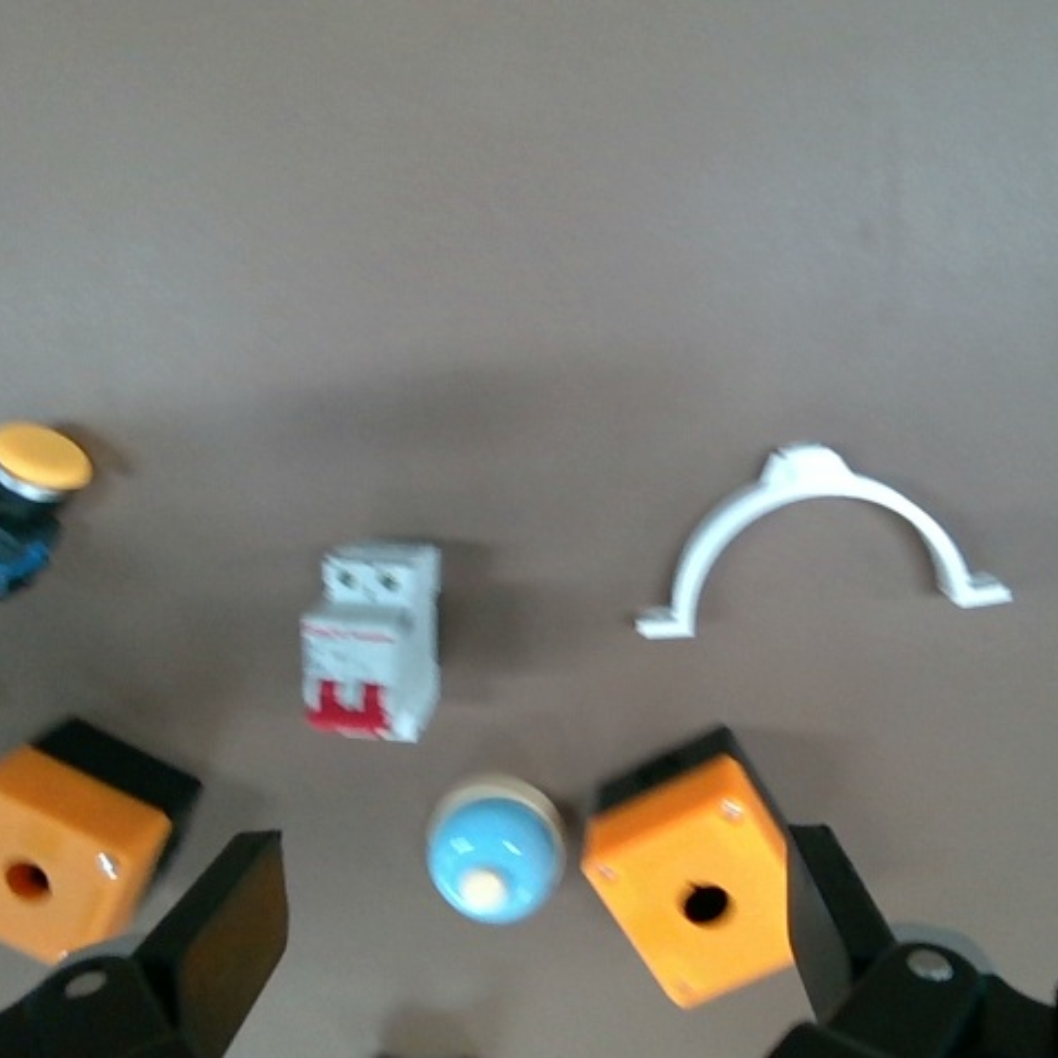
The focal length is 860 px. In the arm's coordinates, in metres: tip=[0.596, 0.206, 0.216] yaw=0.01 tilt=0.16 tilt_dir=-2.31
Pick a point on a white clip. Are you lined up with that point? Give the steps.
White clip: pixel (803, 472)
Going straight down, the gripper lands at: (617, 551)
Gap right in the picture: about 0.077 m
Gap up in the picture: about 0.037 m
Picture right, in the arm's axes = (cos(yaw), sin(yaw)) = (cos(0.01), sin(0.01)) = (1.000, 0.010)
Picture up, in the arm's axes = (-sin(yaw), cos(yaw)) = (-0.010, 1.000)
Move = gap right * picture right + gap up * picture up = 0.077 * (1.000, 0.010) + 0.037 * (-0.010, 1.000) = (0.077, 0.038) m
Goal = tip + move = (0.596, 0.206) + (0.077, 0.038) = (0.673, 0.244) m
Length of the move = sqrt(0.077^2 + 0.038^2) = 0.086 m
Lined up (within 0.02 m)? 0.086 >= 0.02, so no
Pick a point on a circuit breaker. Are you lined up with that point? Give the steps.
Circuit breaker: pixel (373, 627)
Going straight down, the gripper lands at: (617, 551)
Gap right in the picture: about -0.090 m
Gap up in the picture: about -0.016 m
Picture right, in the arm's axes = (cos(yaw), sin(yaw)) = (cos(0.01), sin(0.01)) = (1.000, 0.010)
Picture up, in the arm's axes = (-sin(yaw), cos(yaw)) = (-0.010, 1.000)
Move = gap right * picture right + gap up * picture up = -0.090 * (1.000, 0.010) + (-0.016) * (-0.010, 1.000) = (-0.090, -0.017) m
Goal = tip + move = (0.596, 0.206) + (-0.090, -0.017) = (0.506, 0.189) m
Length of the move = sqrt((-0.090)^2 + (-0.017)^2) = 0.092 m
Lined up (within 0.02 m)? 0.092 >= 0.02, so no
